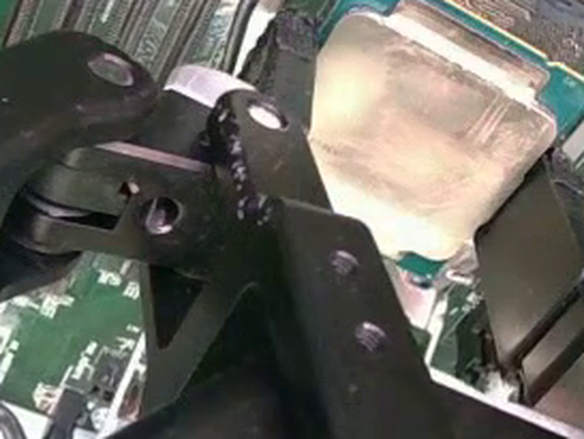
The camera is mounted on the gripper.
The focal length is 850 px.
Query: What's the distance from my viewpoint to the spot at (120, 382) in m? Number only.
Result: 0.233
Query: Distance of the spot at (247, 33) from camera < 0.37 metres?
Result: yes
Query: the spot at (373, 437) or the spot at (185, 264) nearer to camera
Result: spot at (373, 437)
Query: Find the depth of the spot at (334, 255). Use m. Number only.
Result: 0.087
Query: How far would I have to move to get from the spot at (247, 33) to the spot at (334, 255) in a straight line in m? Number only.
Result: 0.089
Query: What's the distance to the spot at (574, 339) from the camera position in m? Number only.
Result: 0.118
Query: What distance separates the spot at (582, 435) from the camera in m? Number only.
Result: 0.094
